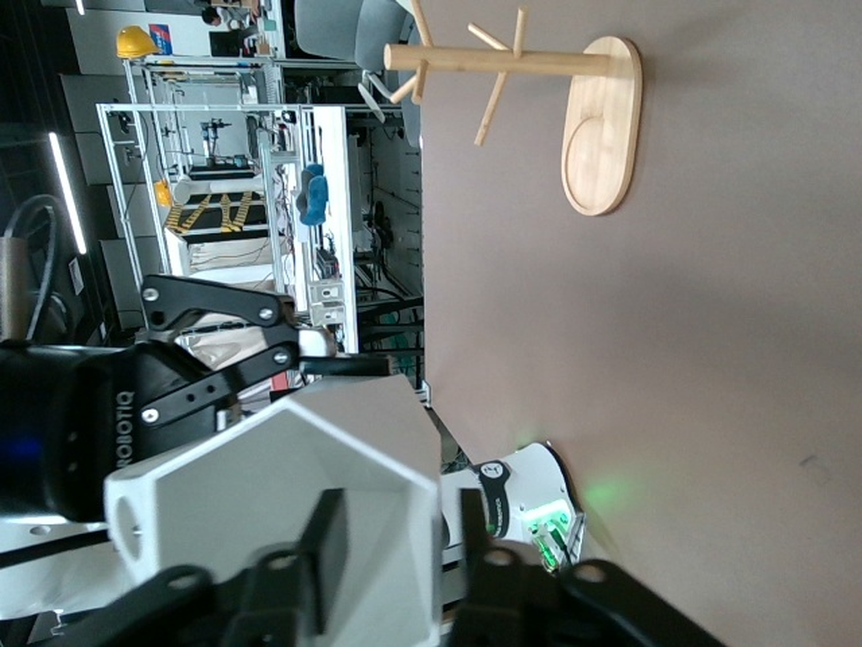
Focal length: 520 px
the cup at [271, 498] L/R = left
